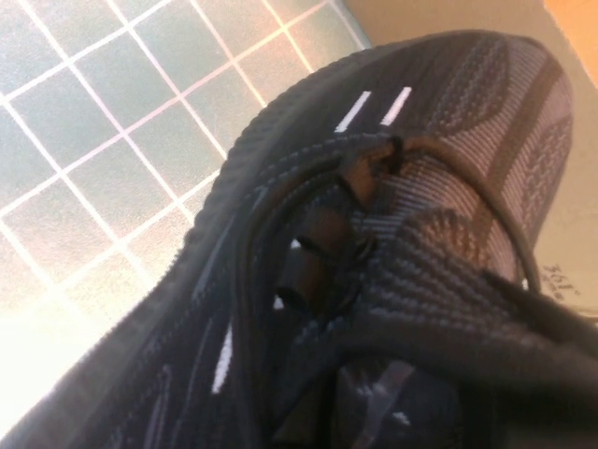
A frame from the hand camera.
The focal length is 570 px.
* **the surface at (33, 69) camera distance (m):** 0.311
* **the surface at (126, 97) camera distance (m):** 0.325
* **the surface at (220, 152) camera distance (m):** 0.339
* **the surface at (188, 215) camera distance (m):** 0.328
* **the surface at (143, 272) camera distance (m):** 0.316
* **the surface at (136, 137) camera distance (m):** 0.324
